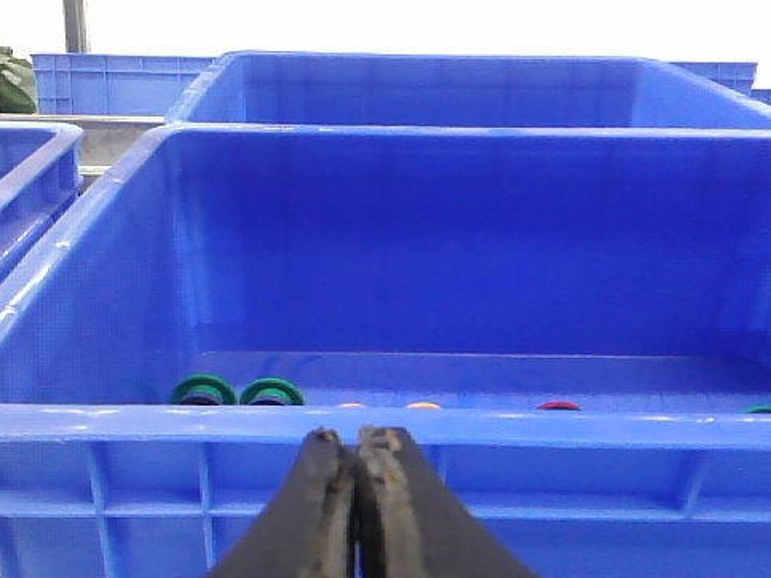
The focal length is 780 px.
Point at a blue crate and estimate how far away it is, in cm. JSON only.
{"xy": [321, 90], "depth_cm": 78.9}
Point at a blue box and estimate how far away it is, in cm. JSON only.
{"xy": [661, 278], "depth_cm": 52.3}
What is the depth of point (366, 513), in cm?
10.3
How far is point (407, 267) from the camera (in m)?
0.519
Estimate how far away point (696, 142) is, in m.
0.483
